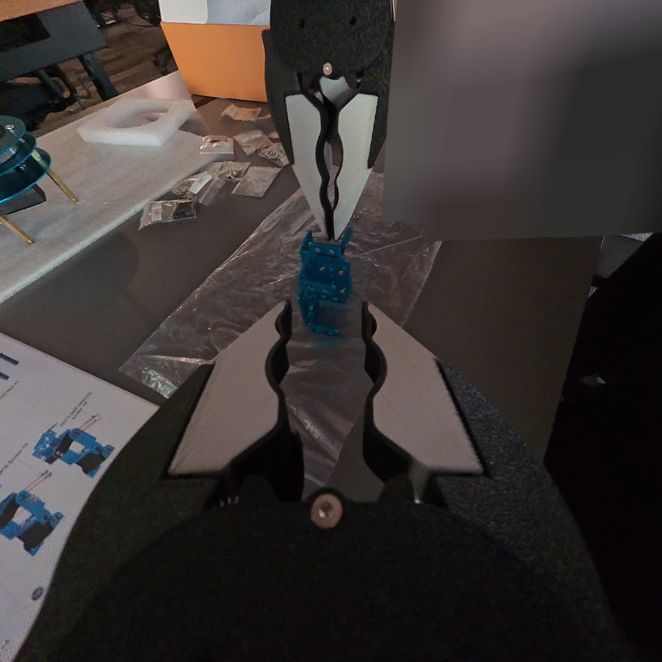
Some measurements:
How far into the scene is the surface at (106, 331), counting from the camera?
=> Depth: 0.228m.
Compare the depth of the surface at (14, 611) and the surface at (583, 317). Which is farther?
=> The surface at (583, 317) sits farther back.
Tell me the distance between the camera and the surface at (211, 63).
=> I'd estimate 0.427m.
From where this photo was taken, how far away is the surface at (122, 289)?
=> 0.252m, roughly.
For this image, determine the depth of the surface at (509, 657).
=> Maybe 0.037m.
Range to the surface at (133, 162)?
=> Looks like 0.359m.
